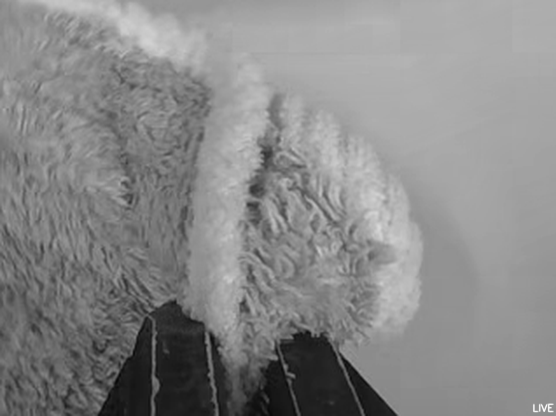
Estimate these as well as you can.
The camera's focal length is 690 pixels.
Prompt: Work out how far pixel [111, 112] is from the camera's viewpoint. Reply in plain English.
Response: Roughly 112 millimetres from the viewpoint.

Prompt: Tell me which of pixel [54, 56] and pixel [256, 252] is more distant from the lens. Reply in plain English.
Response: It's pixel [54, 56].

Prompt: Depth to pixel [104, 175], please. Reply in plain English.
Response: 107 millimetres.

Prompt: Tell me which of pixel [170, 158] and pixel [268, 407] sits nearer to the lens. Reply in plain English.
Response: pixel [268, 407]

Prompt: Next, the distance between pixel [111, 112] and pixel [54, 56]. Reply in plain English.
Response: 16 millimetres

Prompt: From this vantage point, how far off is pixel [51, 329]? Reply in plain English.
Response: It's about 93 millimetres away.

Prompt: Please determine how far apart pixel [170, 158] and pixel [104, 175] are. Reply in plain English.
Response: My estimate is 11 millimetres.

